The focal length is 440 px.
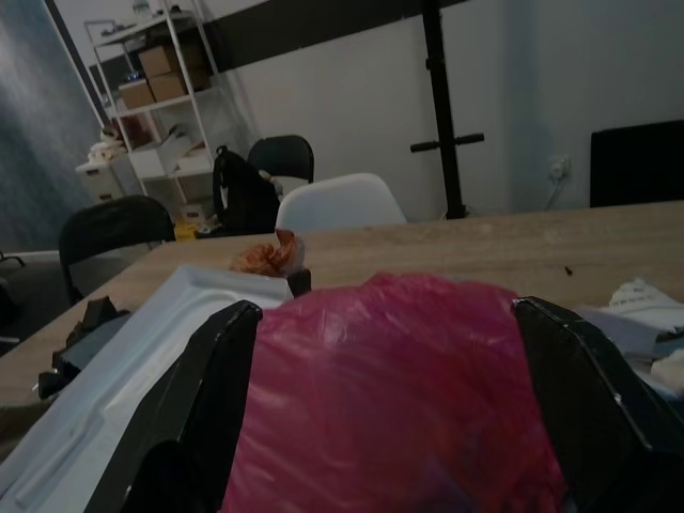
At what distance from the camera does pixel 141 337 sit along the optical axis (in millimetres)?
335

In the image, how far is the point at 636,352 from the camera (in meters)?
0.270

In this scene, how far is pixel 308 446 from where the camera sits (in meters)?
0.145

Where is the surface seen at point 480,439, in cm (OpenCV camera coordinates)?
(4.5, 6.4, 15.2)

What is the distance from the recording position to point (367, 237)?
2.335ft

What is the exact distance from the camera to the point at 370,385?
0.146 metres

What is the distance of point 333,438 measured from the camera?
5.61 inches

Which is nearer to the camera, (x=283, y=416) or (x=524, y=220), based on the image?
(x=283, y=416)

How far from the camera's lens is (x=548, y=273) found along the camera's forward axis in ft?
1.639

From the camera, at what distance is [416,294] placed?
18.4cm

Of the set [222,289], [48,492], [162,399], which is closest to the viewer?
[162,399]

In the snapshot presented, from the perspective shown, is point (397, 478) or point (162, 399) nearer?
point (162, 399)

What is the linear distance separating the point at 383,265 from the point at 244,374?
52.5cm

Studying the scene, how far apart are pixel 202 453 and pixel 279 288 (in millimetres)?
270

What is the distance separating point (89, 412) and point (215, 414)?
10.56 inches

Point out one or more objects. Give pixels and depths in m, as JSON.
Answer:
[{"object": "pink bag", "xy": [385, 429], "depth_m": 0.142}]

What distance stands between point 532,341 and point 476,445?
6.7 cm

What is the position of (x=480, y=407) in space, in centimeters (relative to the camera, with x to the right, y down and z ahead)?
(4.7, 5.5, 15.9)
